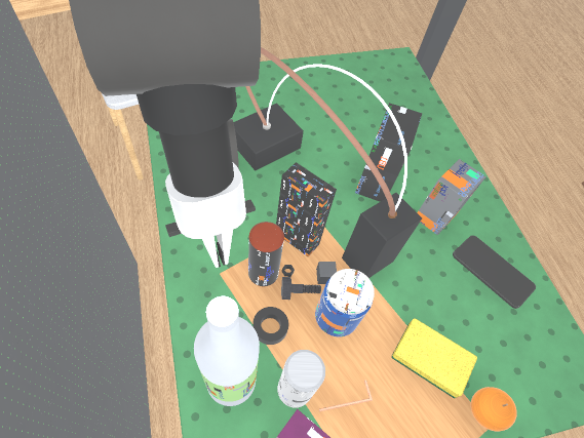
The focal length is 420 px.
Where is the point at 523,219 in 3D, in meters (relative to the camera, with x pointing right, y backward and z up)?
(1.108, -2.052, -0.003)

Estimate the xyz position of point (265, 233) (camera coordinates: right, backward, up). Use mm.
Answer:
(-40, -628, -22)

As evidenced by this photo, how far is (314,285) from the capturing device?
0.710 metres

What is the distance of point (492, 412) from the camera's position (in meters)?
0.598

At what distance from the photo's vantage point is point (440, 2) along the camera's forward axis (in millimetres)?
1663

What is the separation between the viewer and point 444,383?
641 mm

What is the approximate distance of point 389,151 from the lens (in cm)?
73.7

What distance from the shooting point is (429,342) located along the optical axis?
26.53 inches

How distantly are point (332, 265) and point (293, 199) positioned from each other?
14.3cm

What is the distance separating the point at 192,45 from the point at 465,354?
62.2 cm

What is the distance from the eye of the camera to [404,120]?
75.4cm

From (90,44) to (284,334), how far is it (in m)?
0.520

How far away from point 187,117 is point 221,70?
0.146 feet

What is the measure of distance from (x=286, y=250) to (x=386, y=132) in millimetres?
270

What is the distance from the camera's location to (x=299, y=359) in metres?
0.530

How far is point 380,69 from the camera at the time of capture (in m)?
1.076

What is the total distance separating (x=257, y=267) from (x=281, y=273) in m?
0.089

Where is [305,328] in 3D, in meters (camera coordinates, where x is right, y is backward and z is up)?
(0.022, -0.691, -0.183)
